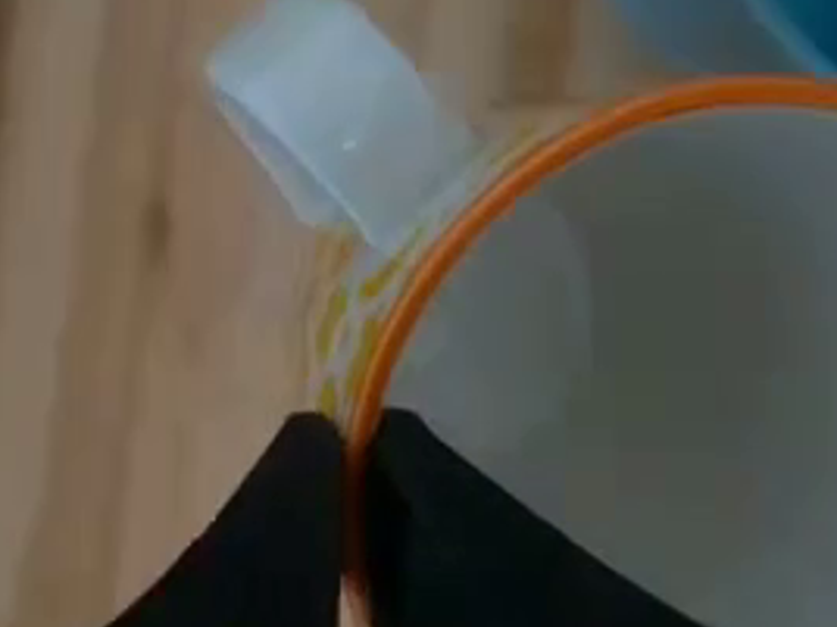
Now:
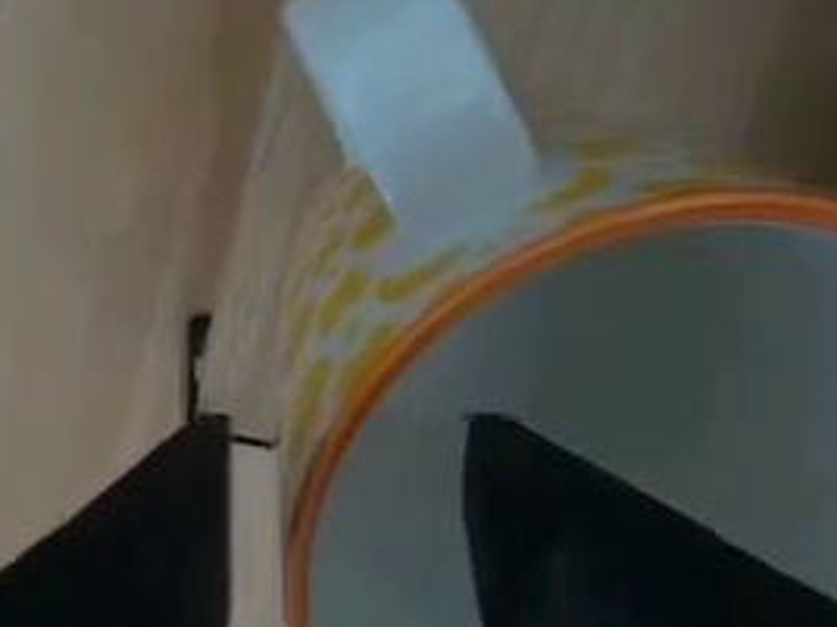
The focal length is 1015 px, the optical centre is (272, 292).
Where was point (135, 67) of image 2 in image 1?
hidden
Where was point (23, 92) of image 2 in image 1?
[315, 280]
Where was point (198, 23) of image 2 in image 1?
hidden
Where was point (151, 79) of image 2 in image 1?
hidden
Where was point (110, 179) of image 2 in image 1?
hidden
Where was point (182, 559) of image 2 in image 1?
on the gripper
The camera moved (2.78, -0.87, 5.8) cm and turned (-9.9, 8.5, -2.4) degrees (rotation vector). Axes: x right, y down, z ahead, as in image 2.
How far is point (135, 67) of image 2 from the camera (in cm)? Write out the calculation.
Same point in image 1: hidden, so can't triangulate
Depth by eye ~ 23.2 cm
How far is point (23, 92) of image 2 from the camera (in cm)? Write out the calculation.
Same point in image 1: (315, 280)
Lens distortion: small
Without the rotation = (315, 280) rotated by (9.9, -8.5, 2.4) degrees = (167, 100)
Shift in x = 167 - 23 = 144 px
Pixels from centre = 167 - 272 = -105 px
Depth = (focal length * move right - pixels from centre * move ahead) / shift = (1015 * 2.78 - (-105) * 5.8) / 144 = (2821.7 - (-609)) / 144 = 3430.7 / 144 = 23.8 cm
